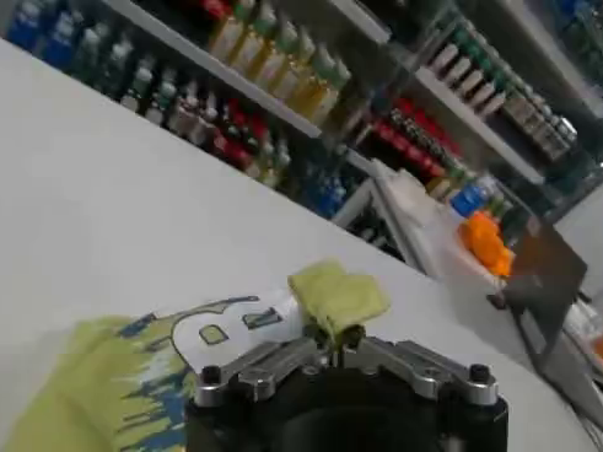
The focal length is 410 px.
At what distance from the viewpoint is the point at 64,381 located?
24.4 cm

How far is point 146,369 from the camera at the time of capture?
0.925 feet

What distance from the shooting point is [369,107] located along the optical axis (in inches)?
48.79

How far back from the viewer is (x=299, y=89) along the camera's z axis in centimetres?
129.4

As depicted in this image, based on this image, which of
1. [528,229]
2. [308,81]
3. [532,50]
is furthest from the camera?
[532,50]

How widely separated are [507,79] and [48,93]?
1463 mm

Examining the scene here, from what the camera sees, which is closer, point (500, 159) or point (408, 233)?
point (408, 233)

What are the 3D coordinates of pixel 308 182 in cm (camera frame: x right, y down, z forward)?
(2.6, -14.6, 137.1)

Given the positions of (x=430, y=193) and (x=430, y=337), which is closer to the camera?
(x=430, y=337)

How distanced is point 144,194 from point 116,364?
206 millimetres

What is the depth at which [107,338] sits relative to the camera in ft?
0.931

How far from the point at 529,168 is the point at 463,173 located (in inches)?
12.21

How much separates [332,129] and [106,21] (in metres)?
0.753

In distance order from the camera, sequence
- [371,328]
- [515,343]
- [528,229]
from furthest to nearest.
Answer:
[528,229], [515,343], [371,328]

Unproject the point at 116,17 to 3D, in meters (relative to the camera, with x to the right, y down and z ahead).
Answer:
(-0.570, -0.640, 1.255)

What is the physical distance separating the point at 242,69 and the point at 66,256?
1.029m

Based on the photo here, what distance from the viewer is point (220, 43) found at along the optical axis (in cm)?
116.8

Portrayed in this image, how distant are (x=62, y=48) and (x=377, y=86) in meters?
0.873

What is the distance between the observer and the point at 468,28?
129.6 centimetres

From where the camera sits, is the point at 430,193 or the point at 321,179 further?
the point at 430,193

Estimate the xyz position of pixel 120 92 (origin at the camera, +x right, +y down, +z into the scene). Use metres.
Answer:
(-0.529, -0.391, 1.198)

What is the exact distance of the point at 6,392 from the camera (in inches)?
8.89

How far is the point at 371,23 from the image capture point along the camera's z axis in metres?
1.216
